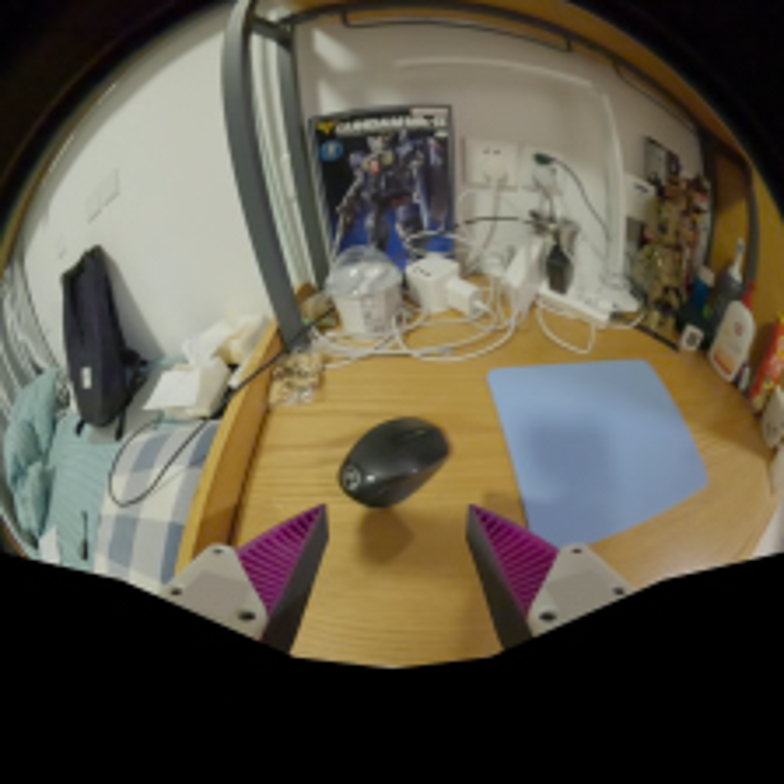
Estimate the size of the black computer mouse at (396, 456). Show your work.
True span: about 8.9 cm
Opposite edges: (355, 498), (430, 423)
Apparent span = sqrt((430 - 355)^2 + (498 - 423)^2) = 106 px
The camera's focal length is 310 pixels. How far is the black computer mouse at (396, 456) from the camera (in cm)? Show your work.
Distance = focal length * true span / apparent span = 310 * 8.9 / 106 = 26.0 cm
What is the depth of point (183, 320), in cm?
62.4
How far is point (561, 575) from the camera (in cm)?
7.8
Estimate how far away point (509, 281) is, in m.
0.36
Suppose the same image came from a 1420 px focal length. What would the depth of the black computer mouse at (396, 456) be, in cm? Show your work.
Distance = focal length * true span / apparent span = 1420 * 8.9 / 106 = 119.2 cm
